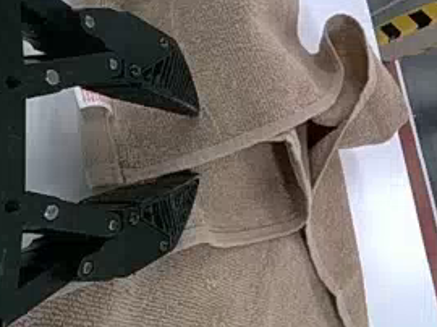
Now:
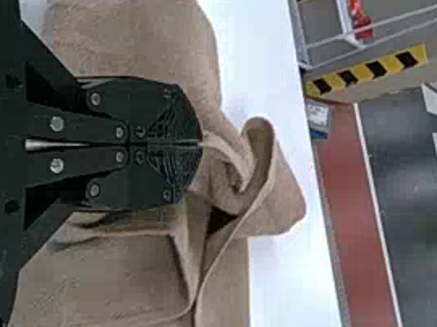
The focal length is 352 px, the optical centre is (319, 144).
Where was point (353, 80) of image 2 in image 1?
[396, 33]
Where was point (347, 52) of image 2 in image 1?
[389, 3]
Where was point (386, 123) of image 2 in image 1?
[427, 82]
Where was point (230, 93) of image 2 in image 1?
[305, 4]
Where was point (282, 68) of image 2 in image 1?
out of view
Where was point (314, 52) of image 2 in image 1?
hidden
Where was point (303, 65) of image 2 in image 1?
hidden
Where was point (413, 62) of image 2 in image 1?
out of view
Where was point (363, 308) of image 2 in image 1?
hidden
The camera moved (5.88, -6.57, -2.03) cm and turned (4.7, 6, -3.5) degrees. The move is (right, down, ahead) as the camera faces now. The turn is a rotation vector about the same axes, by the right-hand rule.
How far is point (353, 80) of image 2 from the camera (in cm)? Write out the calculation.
Match in image 1: (396, 33)
Lens distortion: small
With the camera's turn undone = (396, 33) rotated by (-4.7, -6, 3.5) degrees = (362, 69)
Parallax in y = 69 - 80 = -11 px
Pixels from centre = 69 - 144 = -75 px
Depth = (focal length * move down - pixels from centre * move ahead) / parallax = (352 * (-6.57) - (-75) * (-2.03)) / (-11) = (-2312.64 - 152.25) / (-11) = -2464.89 / (-11) = 224.1 cm
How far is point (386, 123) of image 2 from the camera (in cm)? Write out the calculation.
Match in image 1: (427, 82)
Lens distortion: small
With the camera's turn undone = (427, 82) rotated by (-4.7, -6, 3.5) degrees = (389, 118)
Parallax in y = 118 - 123 = -5 px, too small to triangulate
Depth by eye: about 391.9 cm
